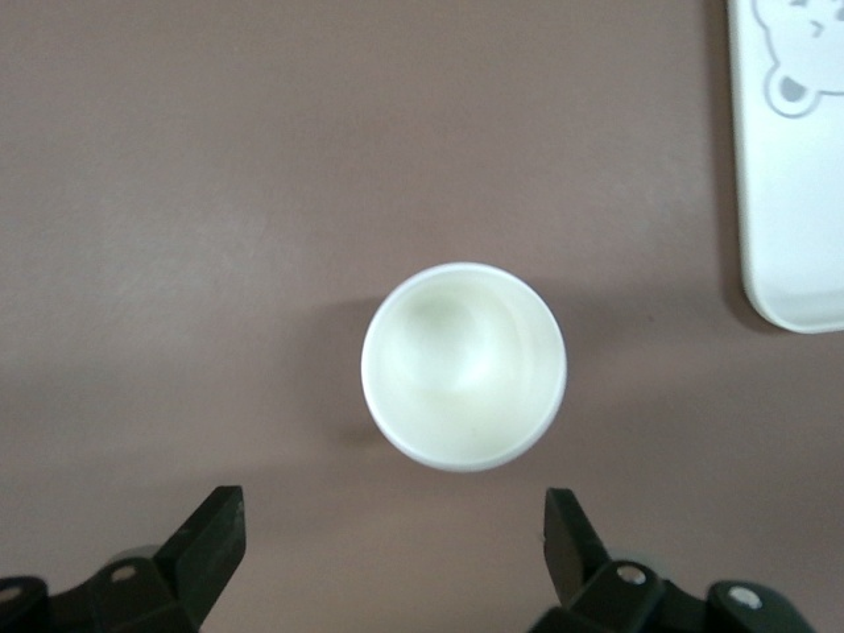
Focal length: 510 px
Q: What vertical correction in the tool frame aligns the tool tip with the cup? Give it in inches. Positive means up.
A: 1.4
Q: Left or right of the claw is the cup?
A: right
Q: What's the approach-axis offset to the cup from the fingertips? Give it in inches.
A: 4.4
